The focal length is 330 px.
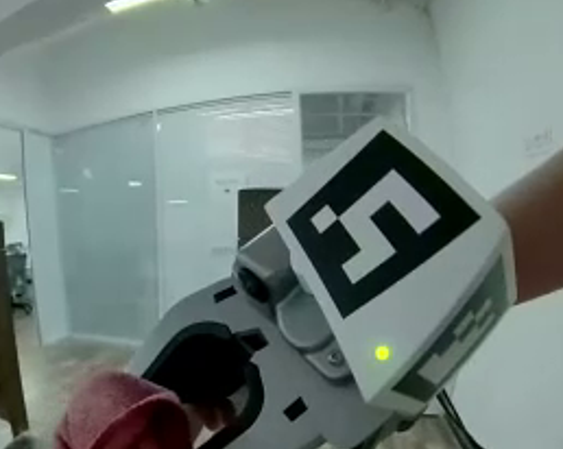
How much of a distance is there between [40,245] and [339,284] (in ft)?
12.480

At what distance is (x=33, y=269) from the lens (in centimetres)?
281.3

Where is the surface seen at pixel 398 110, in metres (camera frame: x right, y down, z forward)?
(1.070, -1.034, 3.240)

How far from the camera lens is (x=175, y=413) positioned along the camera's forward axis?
0.409 feet

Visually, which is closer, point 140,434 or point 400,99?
point 140,434

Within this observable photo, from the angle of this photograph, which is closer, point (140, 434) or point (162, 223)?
point (140, 434)

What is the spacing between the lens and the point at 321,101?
3.225 meters

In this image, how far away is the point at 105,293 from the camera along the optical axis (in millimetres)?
3180

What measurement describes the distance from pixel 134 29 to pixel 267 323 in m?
3.859

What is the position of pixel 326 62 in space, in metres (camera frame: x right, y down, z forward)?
(0.448, -1.414, 3.092)

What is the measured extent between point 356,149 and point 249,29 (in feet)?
11.356

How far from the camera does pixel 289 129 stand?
3.132 m

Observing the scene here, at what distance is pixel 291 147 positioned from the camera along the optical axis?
3118mm

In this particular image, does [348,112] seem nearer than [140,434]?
No

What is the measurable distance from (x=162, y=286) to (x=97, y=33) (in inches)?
108.53

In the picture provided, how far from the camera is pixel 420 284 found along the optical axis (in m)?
0.105

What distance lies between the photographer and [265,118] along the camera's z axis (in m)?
3.147

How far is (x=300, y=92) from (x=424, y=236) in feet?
10.569

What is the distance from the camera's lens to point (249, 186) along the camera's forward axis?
311.7 cm

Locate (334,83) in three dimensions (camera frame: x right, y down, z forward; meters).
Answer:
(0.503, -1.215, 3.103)

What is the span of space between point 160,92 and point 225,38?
0.796 m
